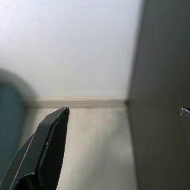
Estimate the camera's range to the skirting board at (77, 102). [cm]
That's 89.7cm.
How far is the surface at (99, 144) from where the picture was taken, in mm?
That's 841mm.
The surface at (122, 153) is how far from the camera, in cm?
Around 81.7cm.
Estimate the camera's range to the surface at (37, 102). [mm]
Roughly 910mm.
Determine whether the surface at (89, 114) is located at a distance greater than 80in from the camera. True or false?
false
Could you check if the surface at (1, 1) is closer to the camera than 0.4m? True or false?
false
